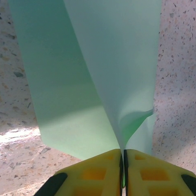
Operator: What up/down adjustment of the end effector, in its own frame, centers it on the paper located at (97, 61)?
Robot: 46 mm up
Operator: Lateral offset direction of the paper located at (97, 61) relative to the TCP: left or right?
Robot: Left
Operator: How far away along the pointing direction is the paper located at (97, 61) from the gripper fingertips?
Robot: 37 mm
